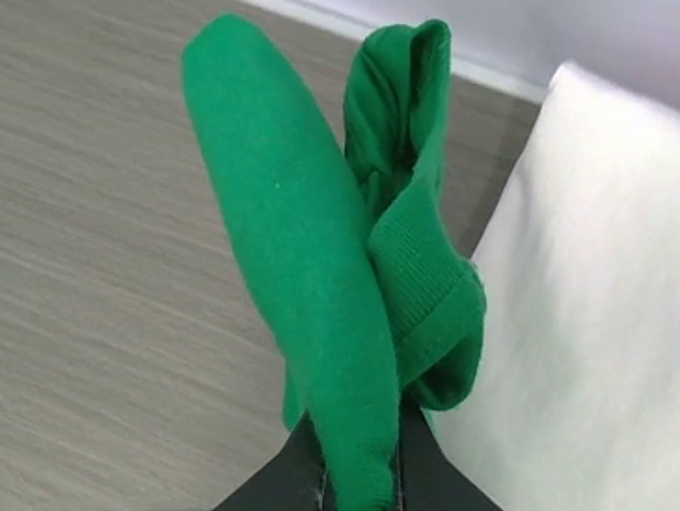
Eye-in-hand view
**Question:** Please tell me the depth of the green t-shirt at (x=343, y=282) as seen from the camera. Report lengths in mm. Answer in JSON.
**Answer:** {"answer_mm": 128}

**Question:** camera distance: the spot at (x=27, y=118) less than the spot at (x=371, y=405)? Answer in JSON.
**Answer:** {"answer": false}

**Question:** I want to know how far the spot at (x=554, y=321) is from the camera. Report lengths in mm. Answer in JSON.
**Answer:** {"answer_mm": 336}

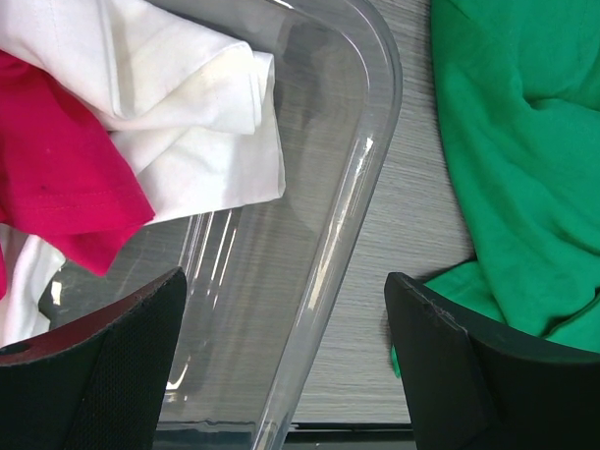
**Question:** Please tell me the depth of the spot at (x=237, y=304) as seen from the camera. Report lengths in mm. Answer in JSON.
**Answer:** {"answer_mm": 273}

**Question:** camera distance: the spot at (x=18, y=127) less than the spot at (x=123, y=160)? Answer in JSON.
**Answer:** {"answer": true}

**Question:** I want to know how far the white tee at (x=198, y=121) is from the camera. Report lengths in mm. Answer in JSON.
**Answer:** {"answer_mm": 207}

